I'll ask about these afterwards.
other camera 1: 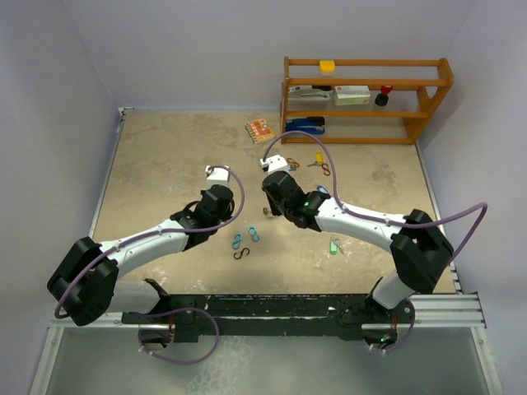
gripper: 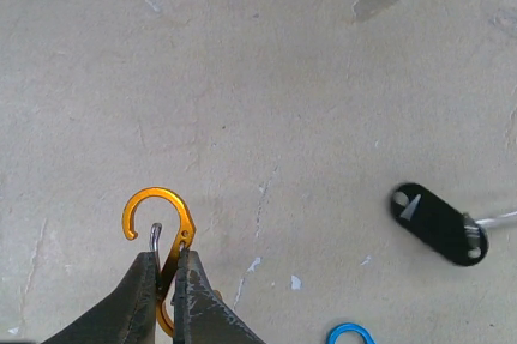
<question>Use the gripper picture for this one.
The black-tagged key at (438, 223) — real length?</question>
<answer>56 mm</answer>
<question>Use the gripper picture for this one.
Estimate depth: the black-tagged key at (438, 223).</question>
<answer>228 mm</answer>
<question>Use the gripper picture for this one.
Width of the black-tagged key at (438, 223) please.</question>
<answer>22 mm</answer>
